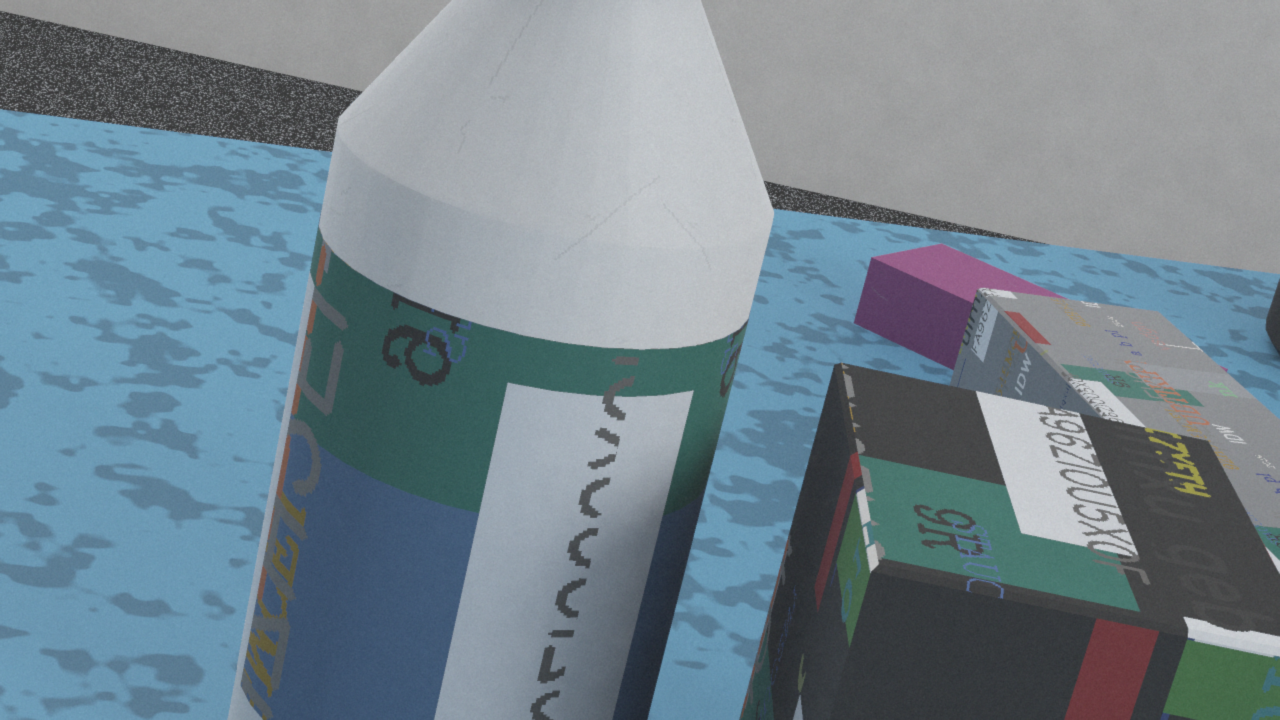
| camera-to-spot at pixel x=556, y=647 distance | 33.1 cm |
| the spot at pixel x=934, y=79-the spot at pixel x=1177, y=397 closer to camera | the spot at pixel x=1177, y=397 |
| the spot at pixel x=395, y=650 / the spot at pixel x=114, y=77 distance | 291.7 cm |
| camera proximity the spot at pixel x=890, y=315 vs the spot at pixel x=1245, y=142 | the spot at pixel x=890, y=315 |
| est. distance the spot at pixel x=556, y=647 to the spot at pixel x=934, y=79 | 304.0 cm |
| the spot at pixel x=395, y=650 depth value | 32.9 cm |
